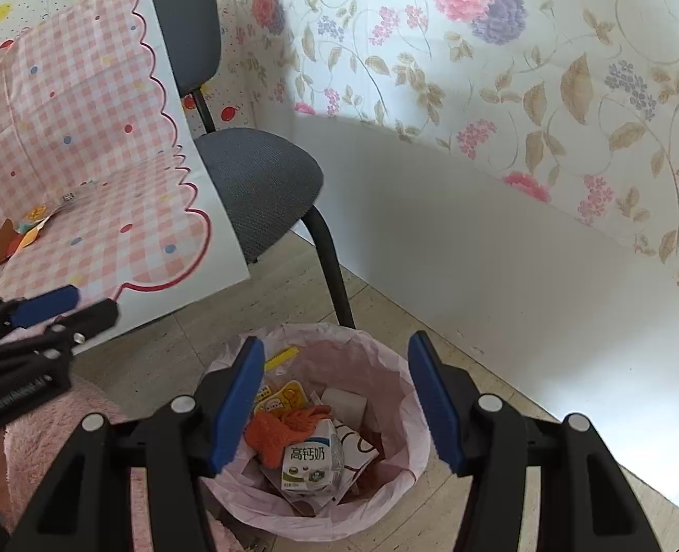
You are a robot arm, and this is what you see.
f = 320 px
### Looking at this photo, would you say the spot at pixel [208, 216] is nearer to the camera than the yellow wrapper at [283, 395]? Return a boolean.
True

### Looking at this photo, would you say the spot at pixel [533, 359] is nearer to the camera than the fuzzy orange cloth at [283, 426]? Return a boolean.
False

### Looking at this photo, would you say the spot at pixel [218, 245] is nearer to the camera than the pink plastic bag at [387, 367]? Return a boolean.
True

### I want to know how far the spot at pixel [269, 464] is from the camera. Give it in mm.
Looks like 366 mm.

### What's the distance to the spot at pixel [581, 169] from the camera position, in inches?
It's about 11.6 in away.

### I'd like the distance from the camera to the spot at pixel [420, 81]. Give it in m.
Roughly 0.406 m.

